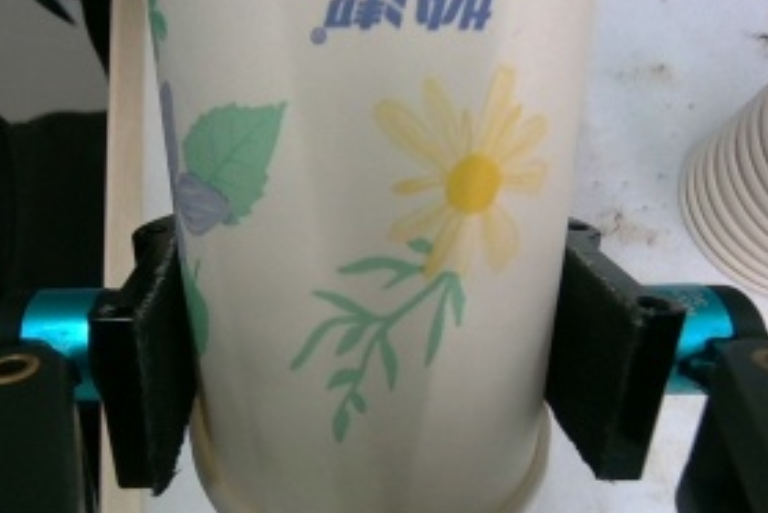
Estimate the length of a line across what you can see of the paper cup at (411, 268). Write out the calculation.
Physical size ≈ 5.3 cm
Endpoints: (182, 268), (560, 268)
Apparent size = 560 − 182 = 378 px
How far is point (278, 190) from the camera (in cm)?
7.1
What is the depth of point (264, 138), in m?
0.069
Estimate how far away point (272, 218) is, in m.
0.072
